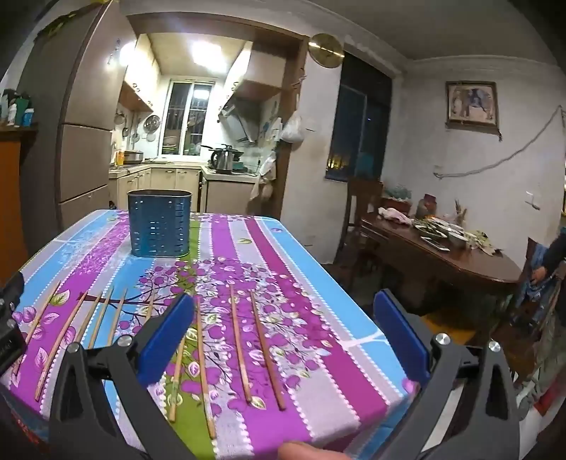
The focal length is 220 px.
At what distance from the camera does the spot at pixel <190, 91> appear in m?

The image puts the spot at pixel <190, 91> at a depth of 2.8 m.

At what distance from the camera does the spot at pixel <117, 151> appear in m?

The image puts the spot at pixel <117, 151> at a depth of 2.1 m.

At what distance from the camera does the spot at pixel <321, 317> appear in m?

The image puts the spot at pixel <321, 317> at a depth of 0.4 m.

